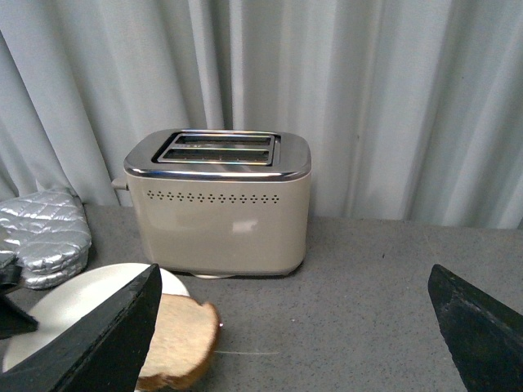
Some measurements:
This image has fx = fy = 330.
State the lateral offset of the toaster with respect to the gripper tips. (in millimetres) Return JSON. Count right as positive. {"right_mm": -60}
State the lateral offset of the bread with respect to the gripper tips. (in millimetres) Return JSON. Use signs: + is right. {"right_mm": -84}
In the approach direction, what's the distance between the fingertips and the bread (millimetres)? Return JSON. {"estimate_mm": 128}
How far to go forward till I'm level with the toaster (millimetres)? Return JSON. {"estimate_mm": 280}
